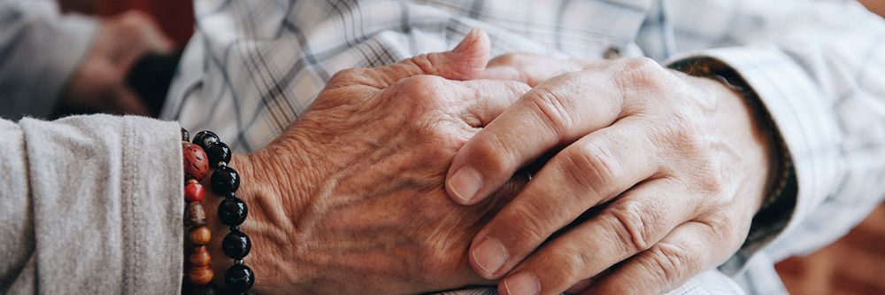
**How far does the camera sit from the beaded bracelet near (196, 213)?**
The beaded bracelet near (196, 213) sits about 34 cm away.

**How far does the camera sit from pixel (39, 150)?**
Pixel (39, 150) sits about 33 cm away.

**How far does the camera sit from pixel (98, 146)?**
Pixel (98, 146) sits about 33 cm away.

